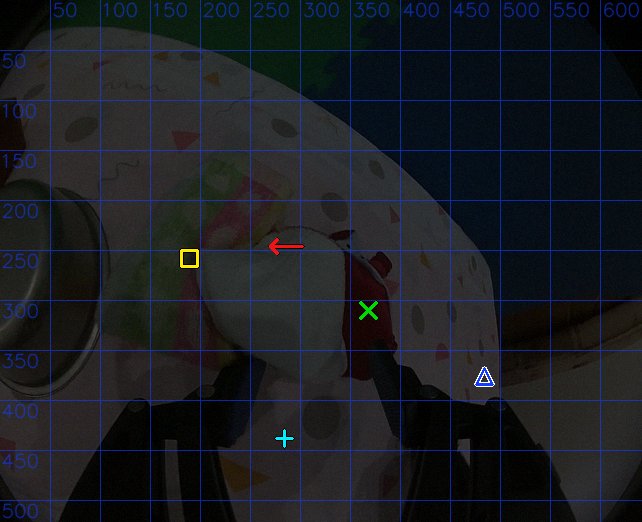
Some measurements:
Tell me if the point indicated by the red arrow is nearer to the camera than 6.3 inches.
yes
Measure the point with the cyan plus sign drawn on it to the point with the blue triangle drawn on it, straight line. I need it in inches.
15.6 inches
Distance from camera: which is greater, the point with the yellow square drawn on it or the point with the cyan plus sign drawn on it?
the point with the cyan plus sign drawn on it
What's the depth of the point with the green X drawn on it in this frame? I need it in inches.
5.6 inches
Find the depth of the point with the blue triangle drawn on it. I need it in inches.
13.7 inches
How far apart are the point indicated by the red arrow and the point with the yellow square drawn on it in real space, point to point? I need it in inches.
1.7 inches
